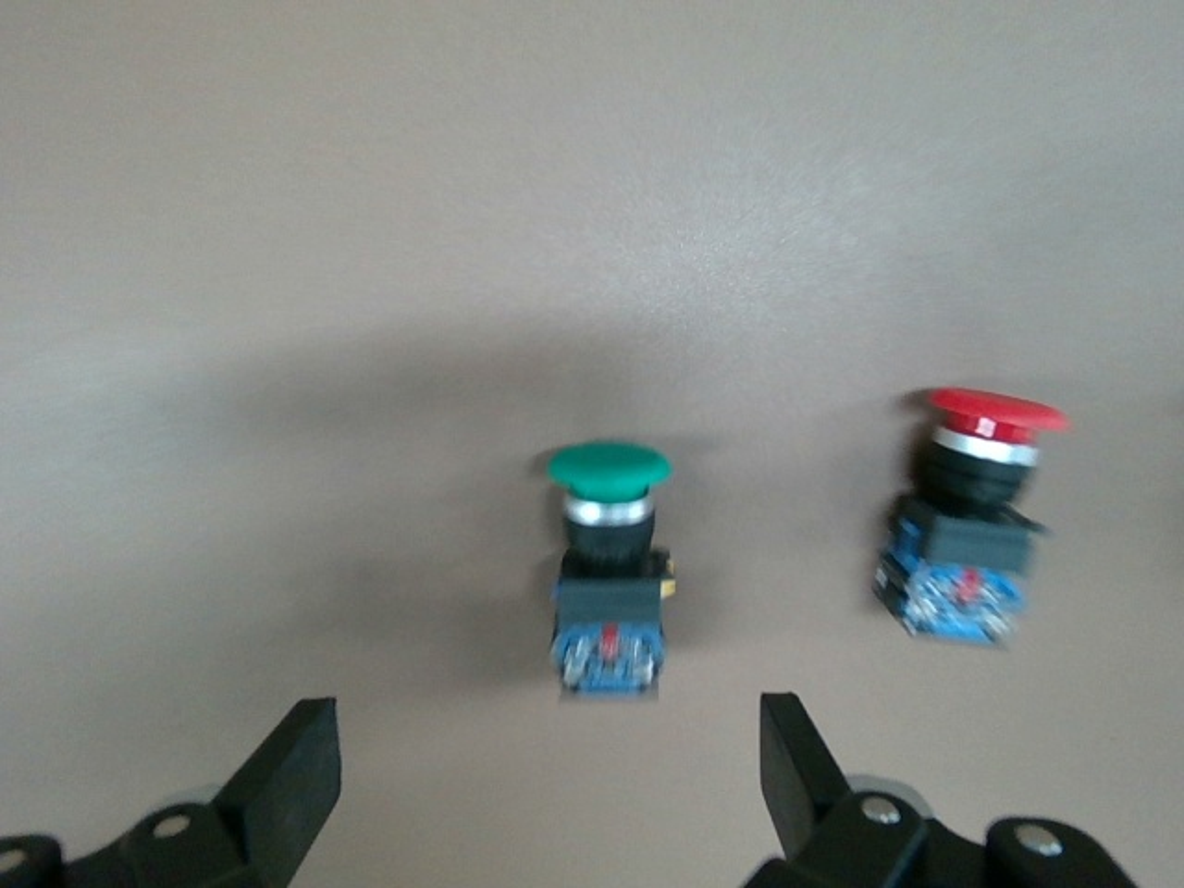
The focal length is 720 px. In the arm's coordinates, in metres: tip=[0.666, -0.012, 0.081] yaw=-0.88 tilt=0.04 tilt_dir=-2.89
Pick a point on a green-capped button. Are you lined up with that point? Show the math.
Green-capped button: pixel (598, 470)
Where the gripper would land: (563, 608)
Error right in the picture ≈ 0.011 m
Error up in the picture ≈ 0.044 m
Picture right, in the arm's axes = (cos(yaw), sin(yaw)) = (cos(-0.88), sin(-0.88)) = (0.637, -0.771)
Picture up, in the arm's axes = (-sin(yaw), cos(yaw)) = (0.771, 0.637)
Move = error right · picture right + error up · picture up = 0.011 · (0.637, -0.771) + 0.044 · (0.771, 0.637) = (0.041, 0.020) m
Target = tip + move = (0.666, -0.012) + (0.041, 0.020) = (0.707, 0.008) m
Length of the move = √(0.041² + 0.020²) = 0.046 m
Lined up (within 0.02 m)? 0.046 ≥ 0.02, so no
